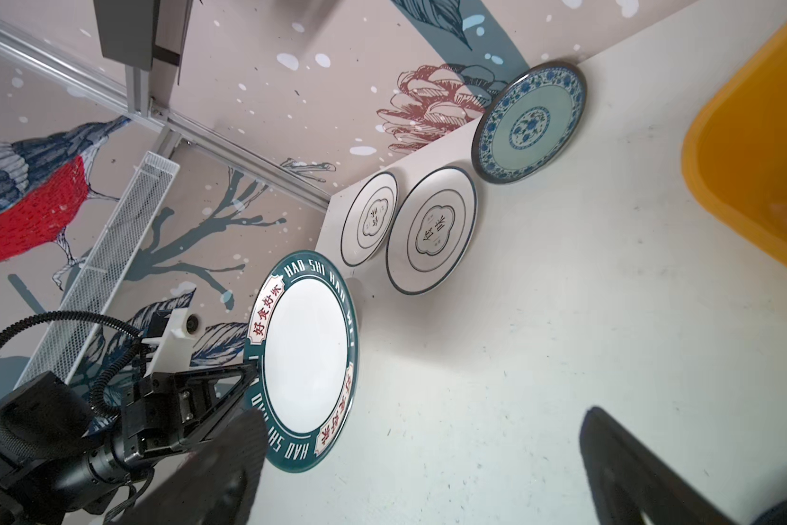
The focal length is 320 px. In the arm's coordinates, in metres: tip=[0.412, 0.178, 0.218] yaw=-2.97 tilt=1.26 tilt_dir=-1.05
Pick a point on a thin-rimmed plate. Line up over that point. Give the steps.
Thin-rimmed plate: pixel (300, 335)
Going straight down, the gripper lands at: (647, 458)
Offset right in the image: about -0.233 m
Offset up in the image: about 0.105 m
Image right, in the arm's axes = (cos(yaw), sin(yaw)) = (cos(-2.97), sin(-2.97)) = (-0.985, -0.171)
Image up, in the arm's axes = (-sin(yaw), cos(yaw)) = (0.171, -0.985)
Move = offset right * image right + offset up * image up = -0.233 * (-0.985, -0.171) + 0.105 * (0.171, -0.985) = (0.247, -0.064) m
New position = tip + move = (0.412, 0.178) + (0.247, -0.064) = (0.659, 0.114) m
Length of the move = sqrt(0.247^2 + (-0.064)^2) = 0.255 m
Lined up before moving (within 0.02 m)? 0.255 >= 0.02, so no
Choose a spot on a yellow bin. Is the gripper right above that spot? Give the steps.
Yellow bin: pixel (781, 161)
Going straight down, the gripper lands at: (647, 458)
Offset right in the image: about 0.138 m
Offset up in the image: about 0.142 m
Image right, in the arm's axes = (cos(yaw), sin(yaw)) = (cos(-2.97), sin(-2.97)) = (-0.985, -0.171)
Image up, in the arm's axes = (-sin(yaw), cos(yaw)) = (0.171, -0.985)
Move = offset right * image right + offset up * image up = 0.138 * (-0.985, -0.171) + 0.142 * (0.171, -0.985) = (-0.112, -0.163) m
New position = tip + move = (0.412, 0.178) + (-0.112, -0.163) = (0.300, 0.015) m
Length of the move = sqrt((-0.112)^2 + (-0.163)^2) = 0.198 m
Lined up (within 0.02 m)? 0.198 >= 0.02, so no
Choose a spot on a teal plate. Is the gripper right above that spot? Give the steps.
Teal plate: pixel (528, 123)
Going straight down, the gripper lands at: (647, 458)
Offset right in the image: about -0.002 m
Offset up in the image: about 0.322 m
Image right, in the arm's axes = (cos(yaw), sin(yaw)) = (cos(-2.97), sin(-2.97)) = (-0.985, -0.171)
Image up, in the arm's axes = (-sin(yaw), cos(yaw)) = (0.171, -0.985)
Move = offset right * image right + offset up * image up = -0.002 * (-0.985, -0.171) + 0.322 * (0.171, -0.985) = (0.057, -0.317) m
New position = tip + move = (0.412, 0.178) + (0.057, -0.317) = (0.469, -0.139) m
Length of the move = sqrt(0.057^2 + (-0.317)^2) = 0.322 m
Lined up (within 0.02 m)? 0.322 >= 0.02, so no
